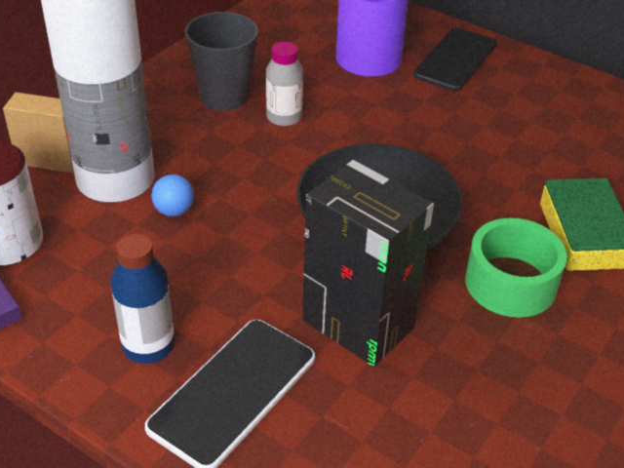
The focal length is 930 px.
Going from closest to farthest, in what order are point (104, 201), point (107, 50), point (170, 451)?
point (170, 451) → point (107, 50) → point (104, 201)

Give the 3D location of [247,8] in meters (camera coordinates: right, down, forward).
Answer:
(-0.094, -0.326, 1.341)

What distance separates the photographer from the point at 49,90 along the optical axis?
2.811 meters

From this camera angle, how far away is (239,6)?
134.4cm

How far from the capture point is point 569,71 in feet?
4.080

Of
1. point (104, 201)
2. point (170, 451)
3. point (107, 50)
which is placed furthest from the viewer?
point (104, 201)

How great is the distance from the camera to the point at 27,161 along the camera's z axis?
3.479 feet

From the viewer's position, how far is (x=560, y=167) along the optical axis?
1093mm

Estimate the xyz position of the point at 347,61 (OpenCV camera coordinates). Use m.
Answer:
(0.047, -0.227, 1.221)

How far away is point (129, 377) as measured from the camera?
850 mm

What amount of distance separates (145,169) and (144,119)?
0.062 meters

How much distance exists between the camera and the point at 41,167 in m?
1.062

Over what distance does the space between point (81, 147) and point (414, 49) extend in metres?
0.510

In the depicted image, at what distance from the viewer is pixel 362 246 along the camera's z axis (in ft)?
2.561

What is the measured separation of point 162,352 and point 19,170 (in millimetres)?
225

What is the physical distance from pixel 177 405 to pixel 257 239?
0.231 metres

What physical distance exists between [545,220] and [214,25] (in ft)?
1.535

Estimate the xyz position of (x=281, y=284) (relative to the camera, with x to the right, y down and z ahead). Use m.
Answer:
(-0.031, 0.051, 0.941)

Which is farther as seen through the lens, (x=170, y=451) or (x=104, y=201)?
(x=104, y=201)

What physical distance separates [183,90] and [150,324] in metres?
0.446

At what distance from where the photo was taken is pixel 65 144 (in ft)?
3.384

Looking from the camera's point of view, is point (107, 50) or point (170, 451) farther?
point (107, 50)
